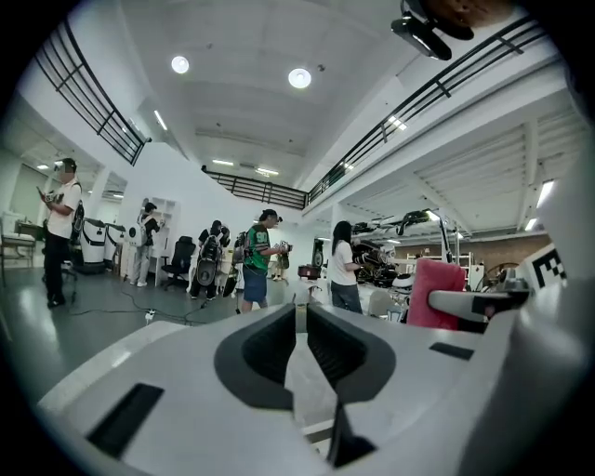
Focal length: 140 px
In this picture, how far from the camera is the spot at 346,171 (m)?

I'd estimate 3.21m.

Depth estimate for the spot at 292,134, please. Measure in m.

About 4.51m from the camera.

I'm trying to figure out if the spot at 199,321 or the spot at 315,236 is closer to the camera. Which?

The spot at 199,321, it seems.

The spot at 403,223 and the spot at 313,137: which one is nearer to the camera?

It's the spot at 403,223.

So how far away from us is the spot at 241,148 in this picture (m)?

The spot at 241,148 sits about 5.01m away.

what is distance between the spot at 241,148 and the spot at 315,236
Measure in m.

4.81m

